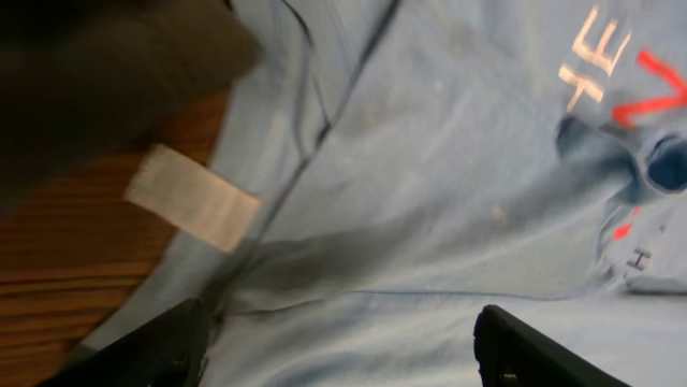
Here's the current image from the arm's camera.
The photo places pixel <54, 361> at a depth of 15 centimetres.
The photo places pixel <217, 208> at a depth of 15 centimetres.
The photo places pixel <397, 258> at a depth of 18 centimetres.
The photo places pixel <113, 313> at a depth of 15 centimetres.
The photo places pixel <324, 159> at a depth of 16 centimetres.
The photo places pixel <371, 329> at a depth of 19 centimetres.
